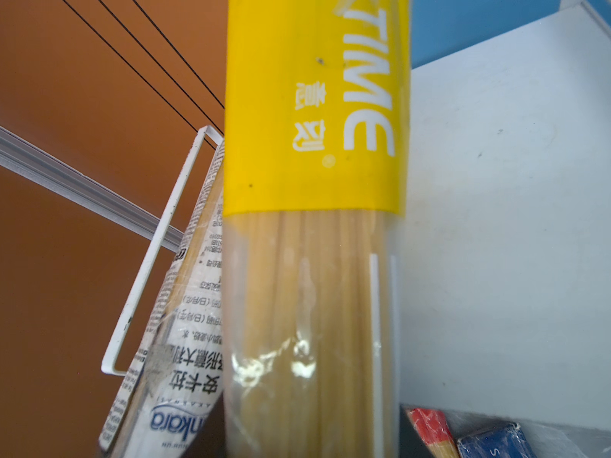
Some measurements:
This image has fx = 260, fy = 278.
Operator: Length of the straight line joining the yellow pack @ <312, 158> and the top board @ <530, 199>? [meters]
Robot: Somewhere around 0.108 metres.
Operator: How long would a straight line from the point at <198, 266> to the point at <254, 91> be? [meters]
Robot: It's about 0.102 metres.
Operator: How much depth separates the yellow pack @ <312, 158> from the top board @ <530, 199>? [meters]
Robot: About 0.045 metres.
